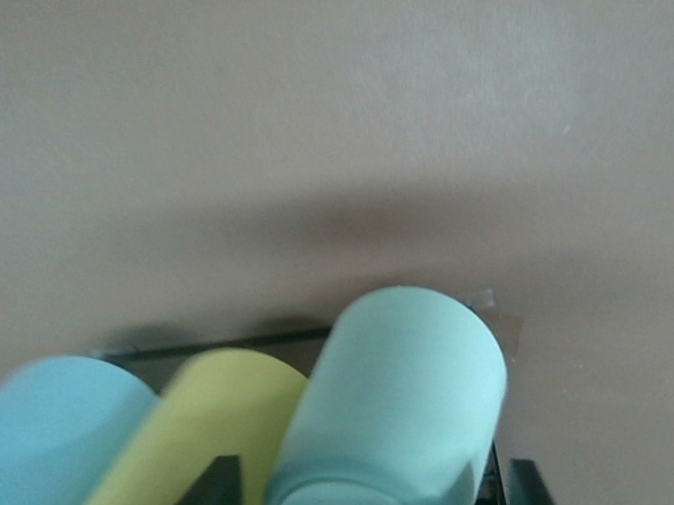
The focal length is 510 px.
Where do I need to move, side to side and up and down, to be pointing at the green cup near (384, 460)? Reply in plain English.
Shift 0.3 centimetres right and 1.4 centimetres up.
